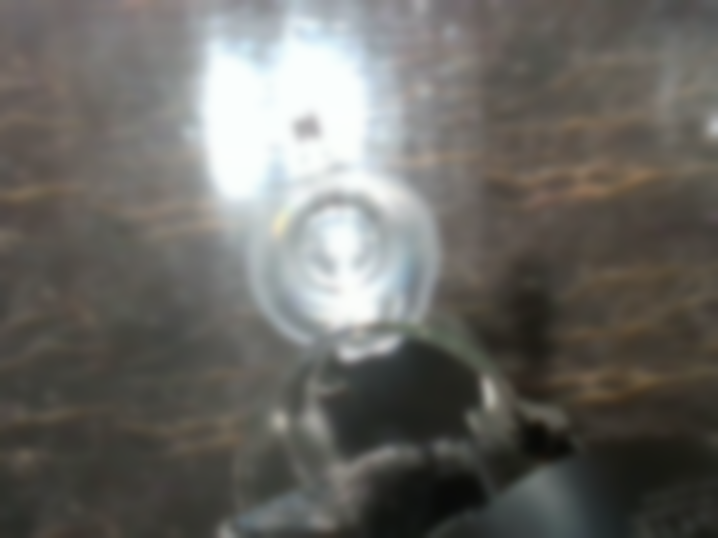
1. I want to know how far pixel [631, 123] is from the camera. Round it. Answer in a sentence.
Judging by eye, pixel [631, 123] is 46cm from the camera.
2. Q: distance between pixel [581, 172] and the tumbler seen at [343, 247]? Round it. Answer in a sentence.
A string stretched from pixel [581, 172] to the tumbler seen at [343, 247] would measure 17cm.
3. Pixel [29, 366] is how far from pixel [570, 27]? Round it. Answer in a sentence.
The distance from pixel [570, 27] to pixel [29, 366] is 43cm.
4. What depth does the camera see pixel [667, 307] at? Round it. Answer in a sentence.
The range from the camera to pixel [667, 307] is 48cm.
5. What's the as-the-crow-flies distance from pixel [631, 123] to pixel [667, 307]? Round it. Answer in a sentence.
In the real scene, pixel [631, 123] and pixel [667, 307] are separated by 13cm, point to point.
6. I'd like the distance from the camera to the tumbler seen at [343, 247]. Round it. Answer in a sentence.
The tumbler seen at [343, 247] sits 45cm from the camera.
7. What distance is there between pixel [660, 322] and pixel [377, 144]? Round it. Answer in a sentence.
The distance from pixel [660, 322] to pixel [377, 144] is 24cm.
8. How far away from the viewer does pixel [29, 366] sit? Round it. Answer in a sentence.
Pixel [29, 366] has a depth from the camera of 46cm.
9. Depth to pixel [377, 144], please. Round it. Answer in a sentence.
The distance between the lens and pixel [377, 144] is 46cm.
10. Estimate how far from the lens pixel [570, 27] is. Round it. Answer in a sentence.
The estimated depth of pixel [570, 27] from the camera is 46cm.
